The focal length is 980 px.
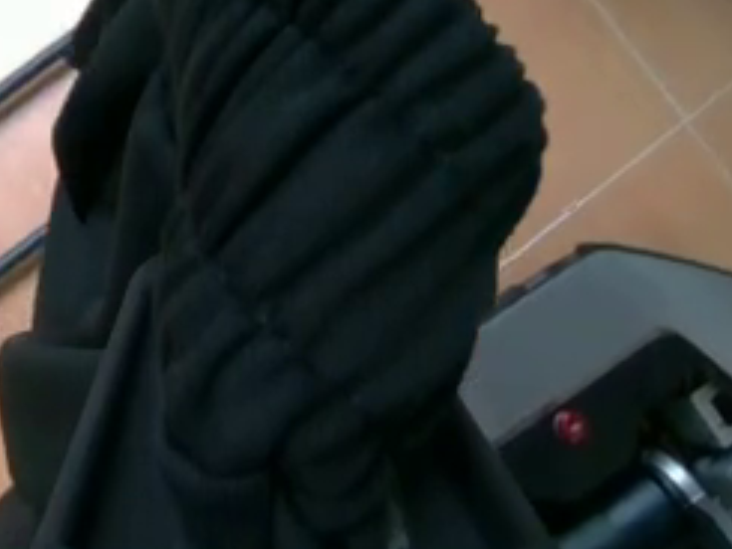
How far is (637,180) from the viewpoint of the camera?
1.311m

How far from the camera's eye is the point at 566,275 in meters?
0.982

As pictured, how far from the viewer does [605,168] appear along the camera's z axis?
4.283 feet

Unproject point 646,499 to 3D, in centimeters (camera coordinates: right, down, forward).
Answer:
(26.5, 22.0, 100.2)

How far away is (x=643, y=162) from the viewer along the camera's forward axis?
1.315 meters

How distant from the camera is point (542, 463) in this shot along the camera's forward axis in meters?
0.969

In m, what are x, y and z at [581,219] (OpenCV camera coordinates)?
(0.258, -0.068, 1.294)

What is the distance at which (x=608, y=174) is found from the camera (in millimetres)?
1306

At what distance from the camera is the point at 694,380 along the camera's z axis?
104.5cm

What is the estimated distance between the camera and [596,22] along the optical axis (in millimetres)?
1314

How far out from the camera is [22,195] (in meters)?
1.112

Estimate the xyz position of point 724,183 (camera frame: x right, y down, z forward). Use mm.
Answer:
(437, -113, 1330)
